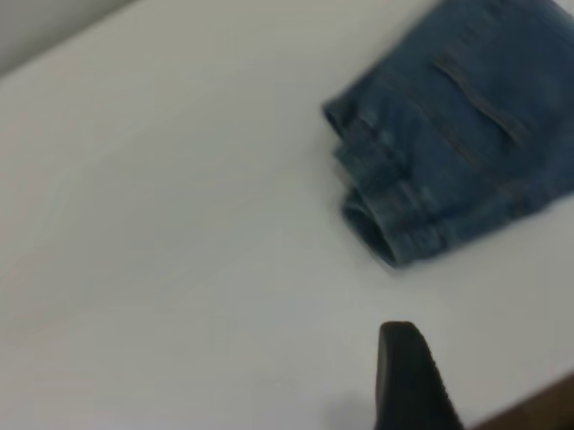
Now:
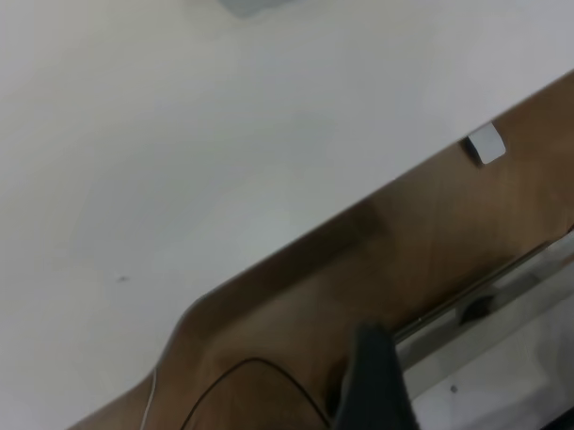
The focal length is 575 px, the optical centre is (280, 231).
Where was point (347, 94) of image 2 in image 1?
[477, 365]
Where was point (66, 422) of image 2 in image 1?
out of view
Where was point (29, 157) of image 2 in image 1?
[247, 420]
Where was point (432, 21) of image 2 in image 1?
[545, 299]
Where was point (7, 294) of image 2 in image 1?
out of view
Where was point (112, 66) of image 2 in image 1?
[300, 347]
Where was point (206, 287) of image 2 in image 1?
out of view
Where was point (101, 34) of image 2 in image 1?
[292, 322]
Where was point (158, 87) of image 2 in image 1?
[332, 363]
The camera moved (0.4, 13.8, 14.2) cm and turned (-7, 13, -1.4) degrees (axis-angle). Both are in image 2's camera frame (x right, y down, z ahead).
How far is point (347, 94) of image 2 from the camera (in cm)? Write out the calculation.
Same point in image 1: (477, 365)
Lens distortion: small
With the camera's turn undone = (477, 365) rotated by (7, -13, 1.4) degrees = (335, 291)
Shift in y = 291 − 94 = 197 px
Pixels from centre = 291 − 231 = 60 px
Depth = (focal length × move down − pixels from centre × move ahead) / shift = (575 × 13.8 − 60 × 14.2) / 197 = (7935 − 852) / 197 = 7083 / 197 = 36.0 cm
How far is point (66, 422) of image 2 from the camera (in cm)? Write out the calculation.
Same point in image 1: out of view, so can't triangulate
Depth ≈ 30.2 cm
